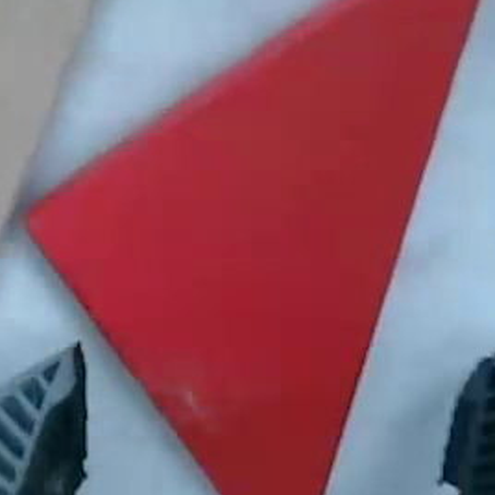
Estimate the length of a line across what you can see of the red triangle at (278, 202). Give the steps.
Actual size: about 4.1 cm
Edge pixels: (109, 149), (402, 241)
Size in the image = sqrt((402 - 109)^2 + (241 - 149)^2) = 307 px
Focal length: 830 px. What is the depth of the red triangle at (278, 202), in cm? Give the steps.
Distance = focal length * actual size / size in the image = 830 * 4.1 / 307 = 11.1 cm
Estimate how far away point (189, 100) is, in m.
0.11
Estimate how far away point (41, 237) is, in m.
0.11
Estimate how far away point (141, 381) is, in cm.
11.8
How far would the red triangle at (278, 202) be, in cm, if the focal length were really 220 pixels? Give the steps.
Distance = focal length * actual size / size in the image = 220 * 4.1 / 307 = 2.9 cm
